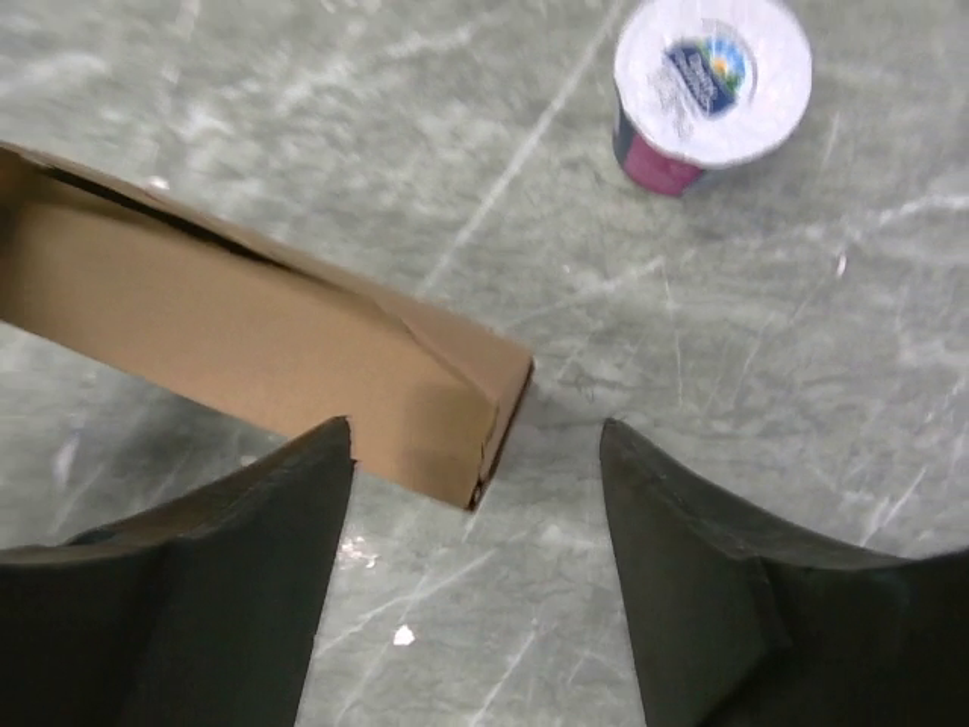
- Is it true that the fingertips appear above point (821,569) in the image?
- yes
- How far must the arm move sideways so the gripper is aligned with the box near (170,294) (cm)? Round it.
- 10 cm left
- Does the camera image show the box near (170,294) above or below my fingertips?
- above
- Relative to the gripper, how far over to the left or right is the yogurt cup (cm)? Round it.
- 9 cm right
